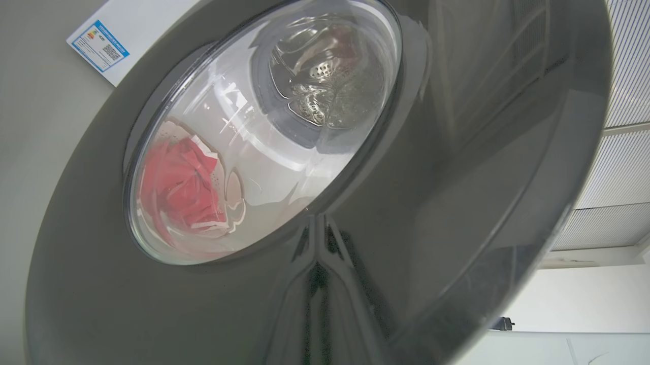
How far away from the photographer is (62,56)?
1.403 ft

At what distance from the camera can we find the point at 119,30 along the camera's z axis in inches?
16.01

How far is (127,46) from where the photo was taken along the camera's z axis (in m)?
0.431

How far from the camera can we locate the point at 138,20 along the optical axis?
1.273 ft

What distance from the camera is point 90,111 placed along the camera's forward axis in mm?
466
